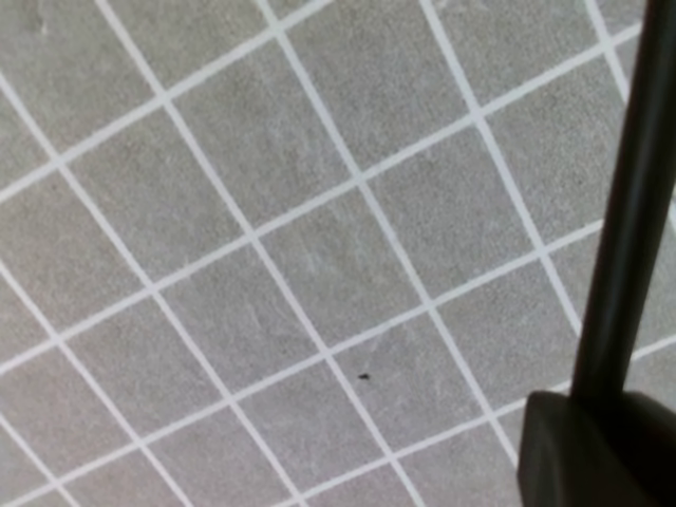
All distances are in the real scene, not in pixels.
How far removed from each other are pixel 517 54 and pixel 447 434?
0.418ft

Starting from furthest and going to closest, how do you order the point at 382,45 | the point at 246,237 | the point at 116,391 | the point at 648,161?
the point at 116,391 > the point at 246,237 > the point at 382,45 > the point at 648,161

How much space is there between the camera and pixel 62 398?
225mm

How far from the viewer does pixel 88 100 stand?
18.6cm

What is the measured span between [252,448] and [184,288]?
0.215ft

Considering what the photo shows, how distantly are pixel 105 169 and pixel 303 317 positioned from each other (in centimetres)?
7.6

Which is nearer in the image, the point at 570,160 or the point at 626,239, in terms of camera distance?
the point at 626,239

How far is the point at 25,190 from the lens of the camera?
0.196m

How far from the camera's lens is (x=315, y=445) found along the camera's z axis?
0.230 m

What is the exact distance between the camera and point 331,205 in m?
0.195

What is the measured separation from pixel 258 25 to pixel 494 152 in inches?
3.00

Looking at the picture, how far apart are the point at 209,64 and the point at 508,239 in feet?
0.337

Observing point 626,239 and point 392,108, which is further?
point 392,108

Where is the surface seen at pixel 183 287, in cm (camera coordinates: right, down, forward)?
(-4.6, 0.5, 20.7)

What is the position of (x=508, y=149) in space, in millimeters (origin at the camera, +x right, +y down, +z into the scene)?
(53, -36, 188)

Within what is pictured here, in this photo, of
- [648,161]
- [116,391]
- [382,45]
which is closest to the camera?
[648,161]

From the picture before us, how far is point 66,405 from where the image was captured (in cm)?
22.6

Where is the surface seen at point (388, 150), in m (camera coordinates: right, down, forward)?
(0.018, -0.036, 0.189)

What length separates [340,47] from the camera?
0.178 metres

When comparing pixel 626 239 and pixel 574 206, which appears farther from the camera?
pixel 574 206

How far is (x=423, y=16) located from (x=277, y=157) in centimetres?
5.6

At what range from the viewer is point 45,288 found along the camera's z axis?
20.9cm

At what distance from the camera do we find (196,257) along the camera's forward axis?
20.3 cm
